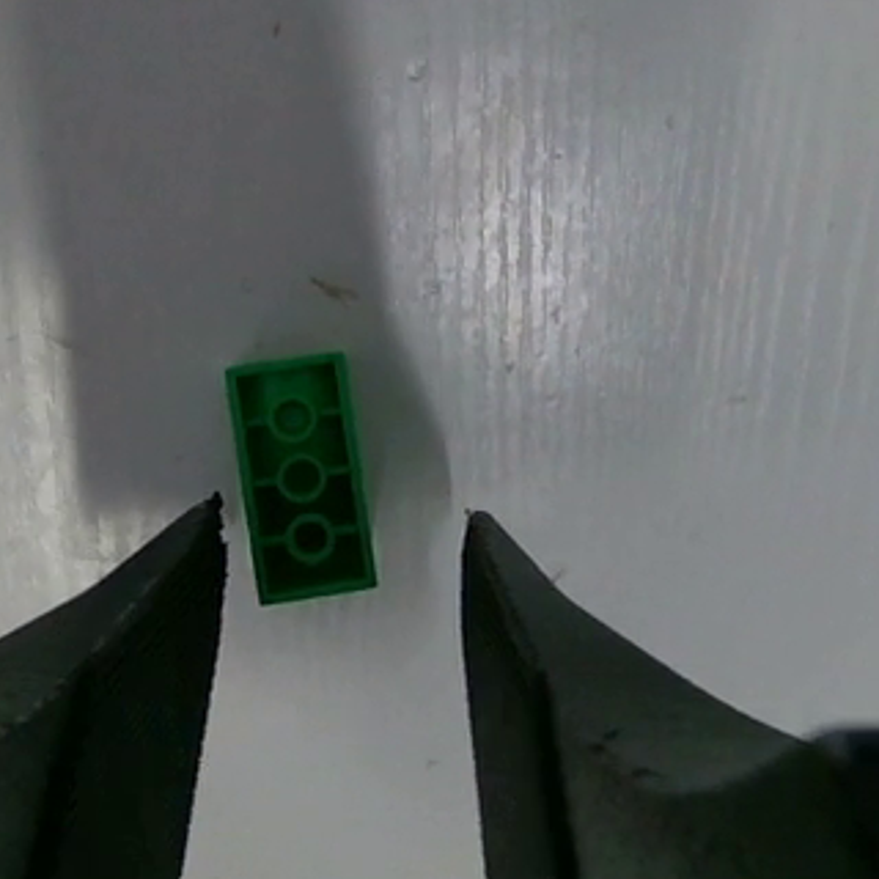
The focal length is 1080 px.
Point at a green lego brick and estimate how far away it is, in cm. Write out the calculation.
Pixel: (295, 432)
Edge pixels: (284, 361), (320, 595)
Apparent size = sqrt((320 - 284)^2 + (595 - 361)^2) = 237 px
Actual size ≈ 3.2 cm
Distance = focal length * actual size / apparent size = 1080 * 3.2 / 237 = 14.6 cm
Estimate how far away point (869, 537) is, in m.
0.17
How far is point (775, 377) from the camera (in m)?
0.16
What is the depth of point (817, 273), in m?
0.15
